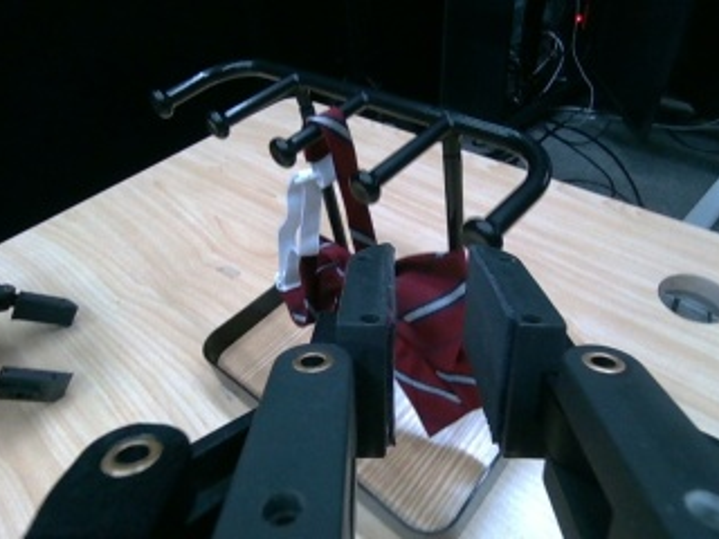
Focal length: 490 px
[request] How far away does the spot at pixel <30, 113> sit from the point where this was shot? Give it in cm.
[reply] 92.7
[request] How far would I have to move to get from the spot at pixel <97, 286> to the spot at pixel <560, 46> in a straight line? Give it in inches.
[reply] 69.6
